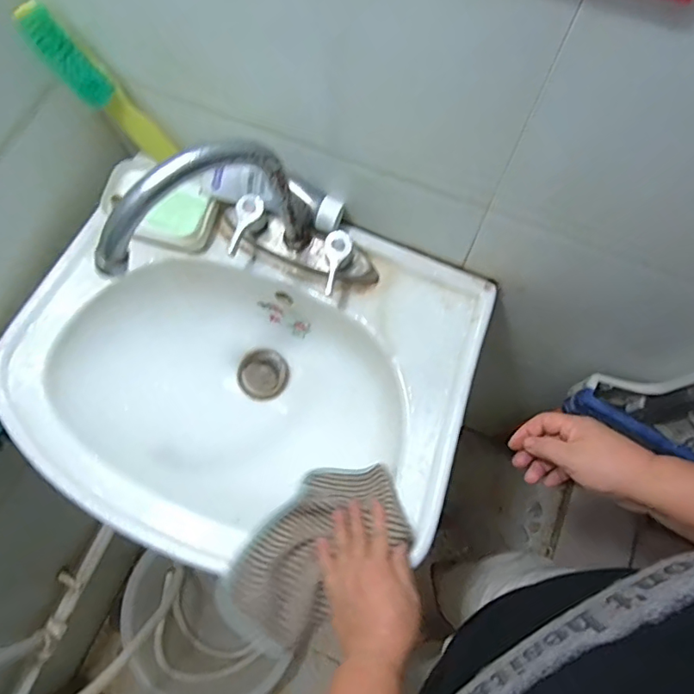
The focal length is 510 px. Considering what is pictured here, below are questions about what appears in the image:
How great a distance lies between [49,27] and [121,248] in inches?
9.02

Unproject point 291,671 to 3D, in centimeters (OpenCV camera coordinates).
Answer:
(-11.8, 68.9, 107.5)

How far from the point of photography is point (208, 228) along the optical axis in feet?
1.810

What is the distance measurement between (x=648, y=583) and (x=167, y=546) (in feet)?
1.353

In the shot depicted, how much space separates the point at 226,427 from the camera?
623 mm

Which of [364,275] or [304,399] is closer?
[364,275]

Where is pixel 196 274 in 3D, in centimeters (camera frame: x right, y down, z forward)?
(-18.8, -9.1, 63.3)

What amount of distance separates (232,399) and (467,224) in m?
0.352

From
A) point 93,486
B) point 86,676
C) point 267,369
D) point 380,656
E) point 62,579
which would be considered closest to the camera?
point 380,656

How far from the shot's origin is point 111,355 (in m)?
0.583

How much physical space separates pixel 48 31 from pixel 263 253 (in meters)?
0.266

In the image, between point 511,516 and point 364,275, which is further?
point 511,516

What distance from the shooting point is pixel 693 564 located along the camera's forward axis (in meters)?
0.246

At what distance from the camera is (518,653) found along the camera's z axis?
255 millimetres

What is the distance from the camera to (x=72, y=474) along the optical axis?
51.1 cm

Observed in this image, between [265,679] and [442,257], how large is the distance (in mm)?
982

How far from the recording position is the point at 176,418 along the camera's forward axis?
603 mm

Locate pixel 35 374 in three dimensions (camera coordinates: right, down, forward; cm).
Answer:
(-32.9, 3.0, 53.5)

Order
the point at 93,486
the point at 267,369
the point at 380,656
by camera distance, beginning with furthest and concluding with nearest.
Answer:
the point at 267,369 → the point at 93,486 → the point at 380,656

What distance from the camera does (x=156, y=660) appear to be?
1008mm

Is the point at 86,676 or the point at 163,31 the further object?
the point at 86,676

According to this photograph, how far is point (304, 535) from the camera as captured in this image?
1.645ft

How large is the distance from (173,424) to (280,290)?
0.665ft
